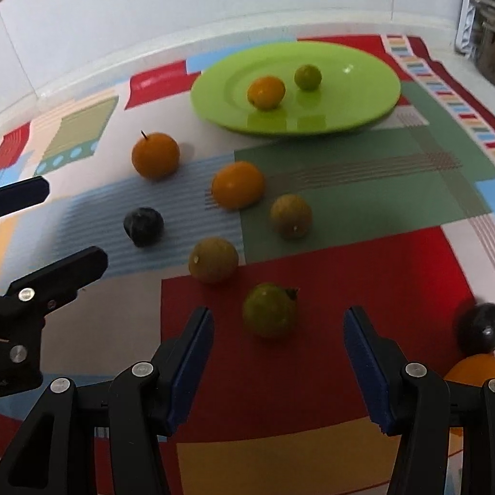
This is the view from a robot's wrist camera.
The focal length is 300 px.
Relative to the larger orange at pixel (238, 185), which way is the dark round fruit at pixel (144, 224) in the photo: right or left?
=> left
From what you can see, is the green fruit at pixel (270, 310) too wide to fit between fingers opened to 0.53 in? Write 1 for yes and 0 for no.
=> 1
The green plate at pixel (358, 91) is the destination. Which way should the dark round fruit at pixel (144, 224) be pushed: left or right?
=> right
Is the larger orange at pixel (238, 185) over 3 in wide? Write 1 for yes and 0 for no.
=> 0
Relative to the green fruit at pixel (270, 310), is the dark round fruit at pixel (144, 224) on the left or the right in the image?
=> left
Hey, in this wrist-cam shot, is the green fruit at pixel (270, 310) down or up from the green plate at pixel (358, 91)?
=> down
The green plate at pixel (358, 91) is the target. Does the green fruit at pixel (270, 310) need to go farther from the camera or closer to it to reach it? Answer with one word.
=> farther
